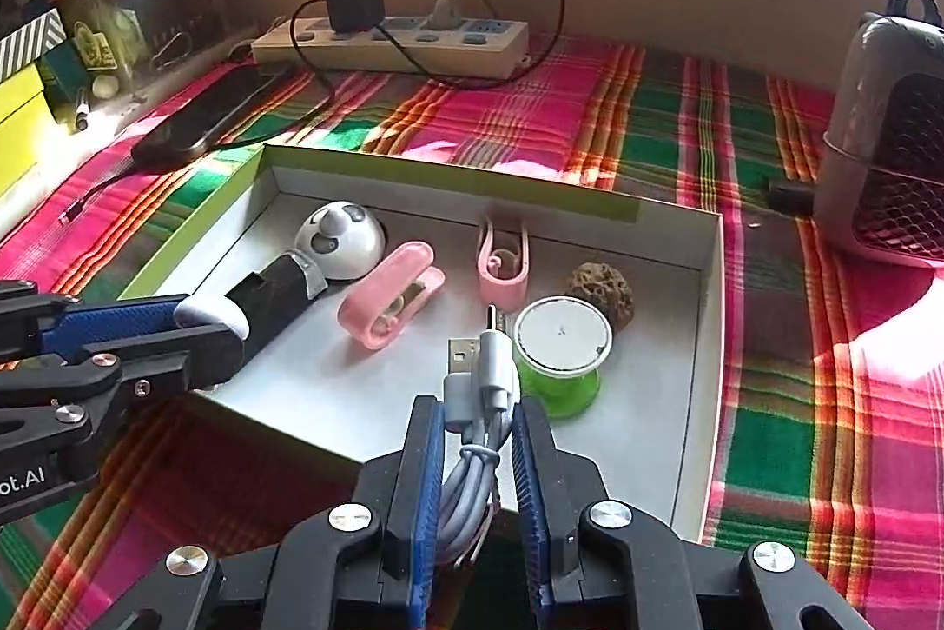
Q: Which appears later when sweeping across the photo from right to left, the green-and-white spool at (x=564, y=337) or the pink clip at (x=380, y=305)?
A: the pink clip
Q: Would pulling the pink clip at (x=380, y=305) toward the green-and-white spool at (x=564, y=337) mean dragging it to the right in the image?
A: yes
